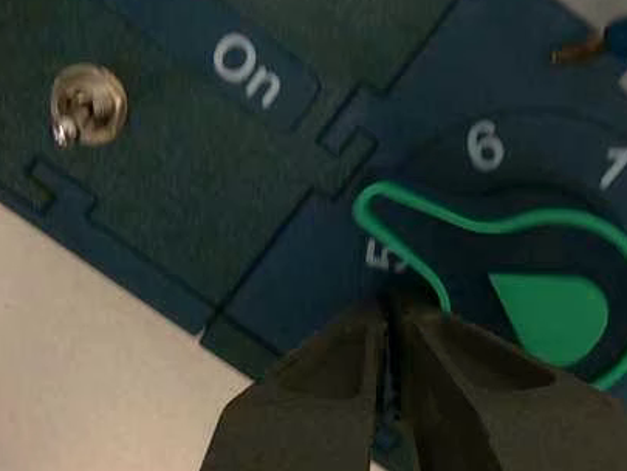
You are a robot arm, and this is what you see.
Question: How far is the spot at <445, 41> away from the spot at <302, 13>?
1. 5.5 centimetres
2. 18.6 centimetres
3. 10.1 centimetres
4. 3.0 centimetres
Answer: 4

Question: Depth estimate for the spot at <280, 279>, please.
1. 58.7 centimetres
2. 7.8 centimetres
3. 15.3 centimetres
4. 30.0 centimetres
Answer: 3

Question: Say the depth of the spot at <558, 182>.
1. 3.5 centimetres
2. 14.0 centimetres
3. 8.8 centimetres
4. 5.5 centimetres
Answer: 2

Question: How far off is the spot at <270, 203> from the spot at <299, 115>?
Answer: 2.1 centimetres

Question: Who's farther from the camera here, the spot at <445, 41> or the spot at <394, 451>?
1. the spot at <394, 451>
2. the spot at <445, 41>
Answer: 1

Question: I want to know how far the spot at <302, 13> is from the camera.
1. 5.0 centimetres
2. 3.0 centimetres
3. 13.5 centimetres
4. 8.2 centimetres
Answer: 3

